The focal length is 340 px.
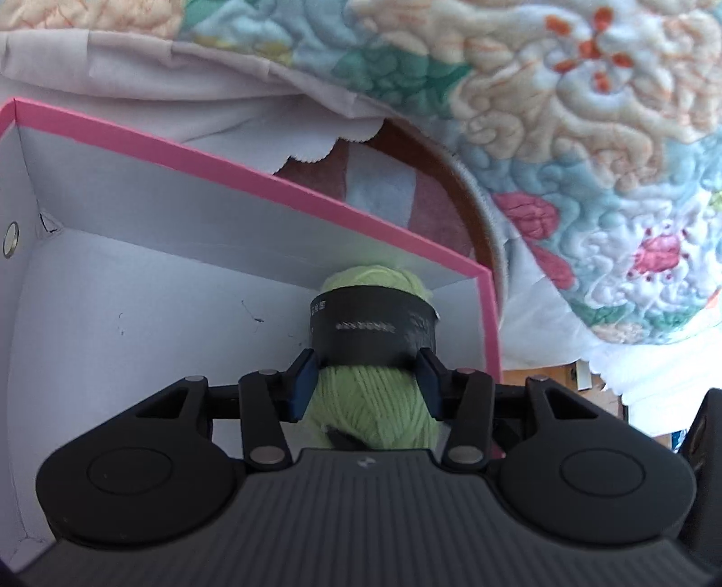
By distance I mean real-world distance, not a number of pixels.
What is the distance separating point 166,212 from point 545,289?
0.261 m

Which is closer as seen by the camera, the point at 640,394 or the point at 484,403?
the point at 484,403

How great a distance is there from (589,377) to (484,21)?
79.7 centimetres

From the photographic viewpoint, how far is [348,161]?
0.257 metres

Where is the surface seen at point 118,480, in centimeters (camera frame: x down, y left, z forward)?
(3.9, 4.7, 4.3)

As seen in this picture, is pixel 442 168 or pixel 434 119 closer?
pixel 434 119

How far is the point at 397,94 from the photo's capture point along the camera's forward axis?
0.145 metres

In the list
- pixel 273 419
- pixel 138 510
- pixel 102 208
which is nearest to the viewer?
pixel 138 510

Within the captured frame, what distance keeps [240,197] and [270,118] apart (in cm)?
9.5

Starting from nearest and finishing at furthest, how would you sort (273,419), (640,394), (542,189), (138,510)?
1. (138,510)
2. (273,419)
3. (542,189)
4. (640,394)

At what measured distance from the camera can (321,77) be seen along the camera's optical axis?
0.145 m

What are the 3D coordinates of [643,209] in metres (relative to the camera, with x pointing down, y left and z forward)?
(-0.040, -0.160, 0.141)

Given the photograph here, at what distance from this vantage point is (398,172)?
9.27 inches

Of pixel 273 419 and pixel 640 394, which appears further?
pixel 640 394

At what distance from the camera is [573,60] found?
0.293 ft

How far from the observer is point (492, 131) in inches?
5.75

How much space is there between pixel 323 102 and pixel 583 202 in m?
0.155

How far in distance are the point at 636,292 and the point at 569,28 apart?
20.6 cm

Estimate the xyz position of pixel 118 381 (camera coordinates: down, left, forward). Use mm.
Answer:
(57, 138, 145)

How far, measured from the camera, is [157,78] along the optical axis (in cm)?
12.4

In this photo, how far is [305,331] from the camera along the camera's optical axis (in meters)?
0.236

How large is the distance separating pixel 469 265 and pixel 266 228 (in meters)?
0.127

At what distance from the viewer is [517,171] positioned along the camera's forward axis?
16.5 centimetres
